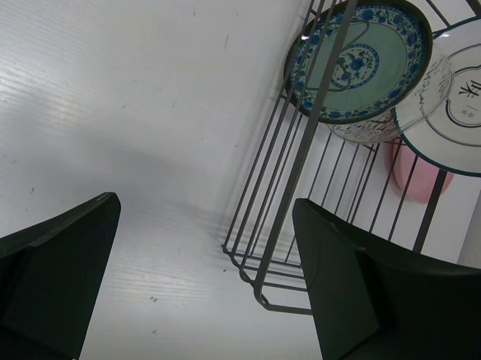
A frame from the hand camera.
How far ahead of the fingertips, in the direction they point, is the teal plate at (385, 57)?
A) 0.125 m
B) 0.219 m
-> B
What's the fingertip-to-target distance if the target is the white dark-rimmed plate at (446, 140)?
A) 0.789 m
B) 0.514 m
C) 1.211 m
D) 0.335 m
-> D
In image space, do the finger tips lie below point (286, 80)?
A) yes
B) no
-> A
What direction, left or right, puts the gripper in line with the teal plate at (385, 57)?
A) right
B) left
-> A
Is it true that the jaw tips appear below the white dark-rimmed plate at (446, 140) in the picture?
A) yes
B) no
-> A
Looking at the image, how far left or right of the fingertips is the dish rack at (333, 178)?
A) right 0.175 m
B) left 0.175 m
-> A
